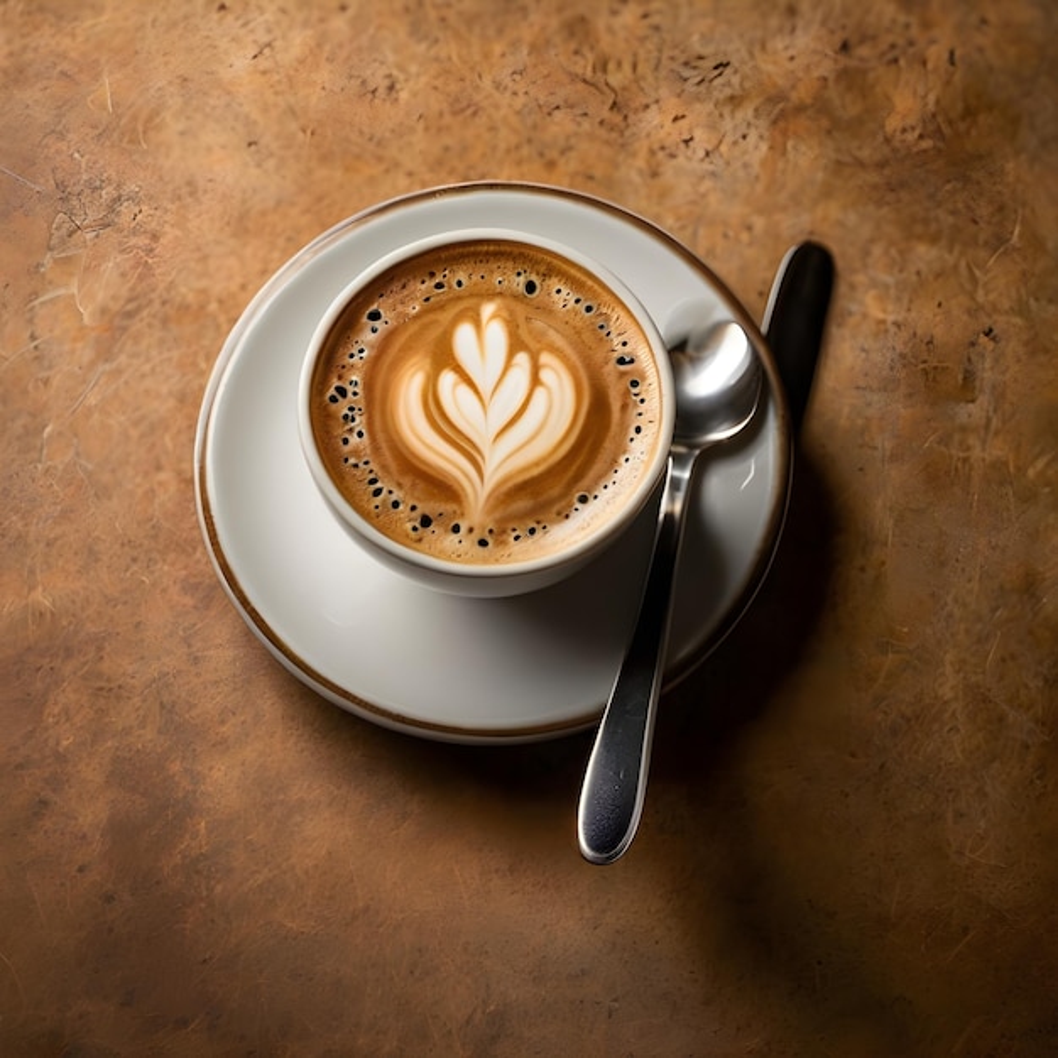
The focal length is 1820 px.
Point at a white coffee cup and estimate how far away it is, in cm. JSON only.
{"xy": [487, 411], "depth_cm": 44.2}
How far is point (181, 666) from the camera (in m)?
0.496
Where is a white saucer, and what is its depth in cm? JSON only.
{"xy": [423, 626], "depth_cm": 45.6}
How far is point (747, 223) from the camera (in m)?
0.524
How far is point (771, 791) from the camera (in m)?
0.501
